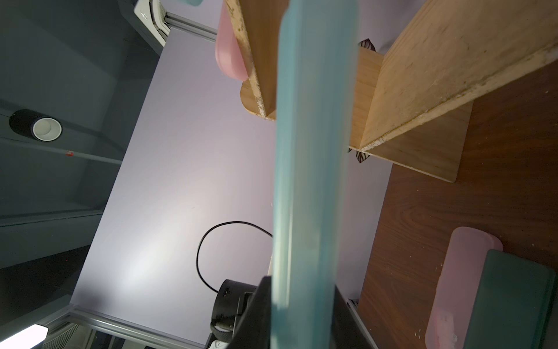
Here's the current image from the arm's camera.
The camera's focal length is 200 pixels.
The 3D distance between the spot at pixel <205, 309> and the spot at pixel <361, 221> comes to 63 centimetres.
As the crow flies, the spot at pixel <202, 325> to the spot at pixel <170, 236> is 31 centimetres.
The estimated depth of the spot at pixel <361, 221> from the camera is 70 centimetres.
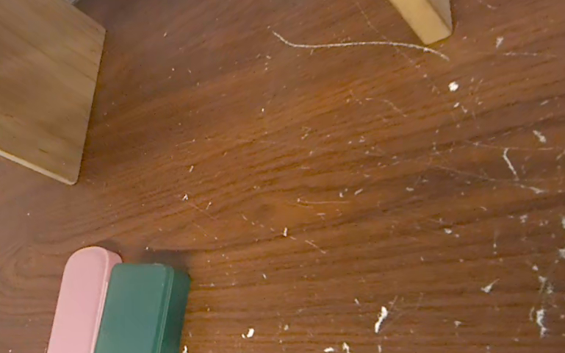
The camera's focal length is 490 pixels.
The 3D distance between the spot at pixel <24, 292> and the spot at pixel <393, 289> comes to 43 centimetres.
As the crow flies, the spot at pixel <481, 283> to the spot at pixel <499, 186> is 4 centimetres.
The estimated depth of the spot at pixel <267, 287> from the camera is 32 centimetres.
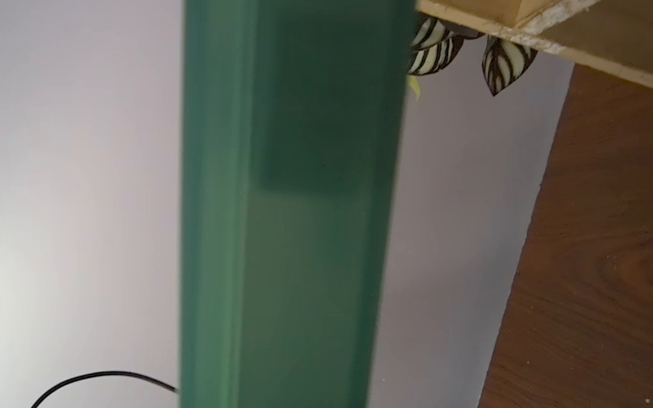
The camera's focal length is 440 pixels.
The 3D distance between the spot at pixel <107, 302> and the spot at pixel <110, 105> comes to 24 centimetres.
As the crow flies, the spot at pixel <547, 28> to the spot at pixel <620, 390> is 29 centimetres.
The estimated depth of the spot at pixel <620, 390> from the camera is 41 centimetres.
